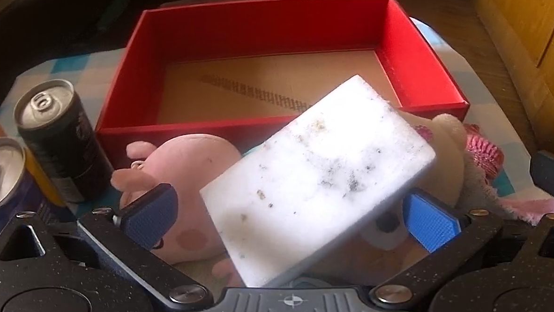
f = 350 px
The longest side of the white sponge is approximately nine centimetres.
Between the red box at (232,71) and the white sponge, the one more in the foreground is the white sponge.
